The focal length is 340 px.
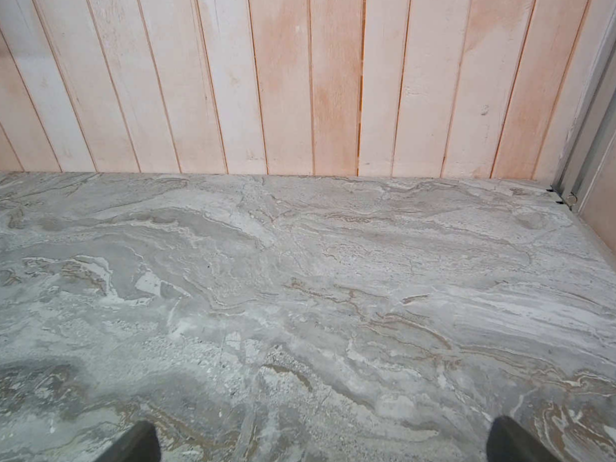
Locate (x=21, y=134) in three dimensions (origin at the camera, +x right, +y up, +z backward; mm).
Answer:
(-453, 142, -555)

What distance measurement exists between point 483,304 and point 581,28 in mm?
322

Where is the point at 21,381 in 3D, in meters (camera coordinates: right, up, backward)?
(-0.201, -0.100, -0.238)

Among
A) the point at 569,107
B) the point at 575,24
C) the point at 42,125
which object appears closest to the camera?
the point at 575,24

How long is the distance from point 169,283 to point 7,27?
0.443 meters

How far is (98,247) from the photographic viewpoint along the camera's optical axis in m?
0.364

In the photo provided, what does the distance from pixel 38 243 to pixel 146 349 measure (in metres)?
0.223

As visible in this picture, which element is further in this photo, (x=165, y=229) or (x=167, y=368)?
(x=165, y=229)

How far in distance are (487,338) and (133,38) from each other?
52.1 centimetres

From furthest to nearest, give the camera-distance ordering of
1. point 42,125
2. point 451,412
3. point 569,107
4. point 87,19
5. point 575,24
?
point 42,125, point 87,19, point 569,107, point 575,24, point 451,412

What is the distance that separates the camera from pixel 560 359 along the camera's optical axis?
0.220 m

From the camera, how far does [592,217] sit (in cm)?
40.0

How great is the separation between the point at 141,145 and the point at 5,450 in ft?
1.364

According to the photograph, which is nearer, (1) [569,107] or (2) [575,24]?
(2) [575,24]

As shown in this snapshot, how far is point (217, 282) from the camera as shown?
0.307 metres

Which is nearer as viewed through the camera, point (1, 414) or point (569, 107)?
point (1, 414)

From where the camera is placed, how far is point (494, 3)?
370 millimetres

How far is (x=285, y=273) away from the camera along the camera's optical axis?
0.309 metres

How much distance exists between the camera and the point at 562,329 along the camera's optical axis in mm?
239

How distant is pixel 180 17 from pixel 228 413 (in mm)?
434

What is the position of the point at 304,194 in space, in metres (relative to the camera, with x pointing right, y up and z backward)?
(-0.005, 0.043, -0.429)

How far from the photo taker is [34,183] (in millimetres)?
502

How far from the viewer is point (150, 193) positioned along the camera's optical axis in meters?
0.453
